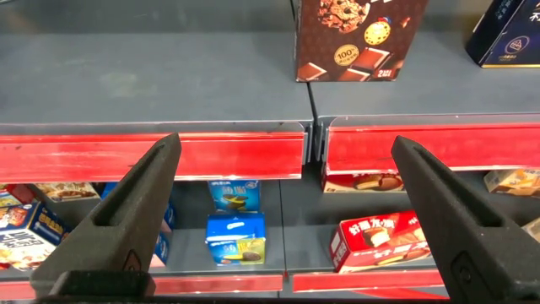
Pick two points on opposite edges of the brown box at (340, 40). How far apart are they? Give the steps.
Real span ≈ 9.1 cm
Opposite edges: (296, 40), (412, 40)
Span in pixels = 412 - 296 = 116 px
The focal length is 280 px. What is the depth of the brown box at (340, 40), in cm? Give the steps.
Depth = focal length * real span / span in pixels = 280 * 9.1 / 116 = 22.0 cm
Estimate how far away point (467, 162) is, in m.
0.240
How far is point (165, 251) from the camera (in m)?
0.531
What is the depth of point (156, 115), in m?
0.221
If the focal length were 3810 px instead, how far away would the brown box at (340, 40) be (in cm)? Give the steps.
Depth = focal length * real span / span in pixels = 3810 * 9.1 / 116 = 298.9 cm
